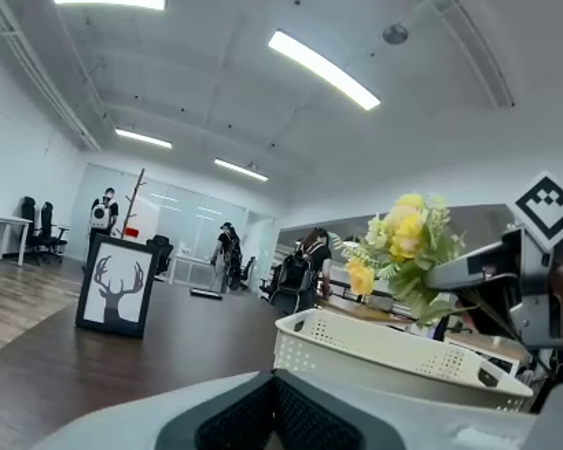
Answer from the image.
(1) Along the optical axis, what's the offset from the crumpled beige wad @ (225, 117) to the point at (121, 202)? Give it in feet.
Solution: The camera can't see the crumpled beige wad from here.
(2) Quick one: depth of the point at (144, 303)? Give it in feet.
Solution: 1.2 ft
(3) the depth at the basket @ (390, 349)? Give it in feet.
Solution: 1.2 ft
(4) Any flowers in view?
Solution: yes
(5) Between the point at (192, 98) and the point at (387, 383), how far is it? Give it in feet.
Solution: 15.6 ft
